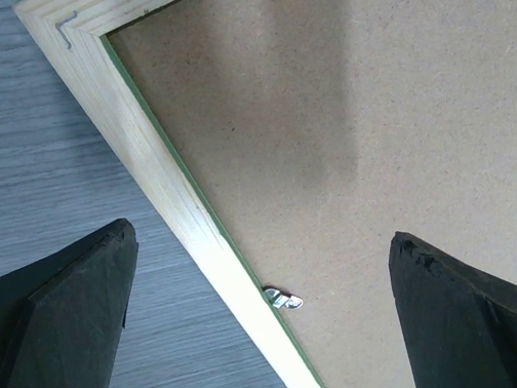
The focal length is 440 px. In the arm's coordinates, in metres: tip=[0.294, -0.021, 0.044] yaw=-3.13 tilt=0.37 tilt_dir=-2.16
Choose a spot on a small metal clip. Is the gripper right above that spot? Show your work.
Small metal clip: pixel (283, 300)
Where the gripper would land: (246, 184)
Error right in the image ~ 0.016 m
Error up in the image ~ -0.071 m
Image right, in the arm's axes = (cos(yaw), sin(yaw)) = (cos(-3.13), sin(-3.13)) = (-1.000, -0.012)
Image up, in the arm's axes = (-sin(yaw), cos(yaw)) = (0.012, -1.000)
Move = error right * image right + error up * image up = 0.016 * (-1.000, -0.012) + (-0.071) * (0.012, -1.000) = (-0.017, 0.071) m
Target = tip + move = (0.294, -0.021) + (-0.017, 0.071) = (0.277, 0.050) m
Length of the move = sqrt((-0.017)**2 + 0.071**2) = 0.073 m
Lined up (within 0.02 m)? 0.073 >= 0.02, so no
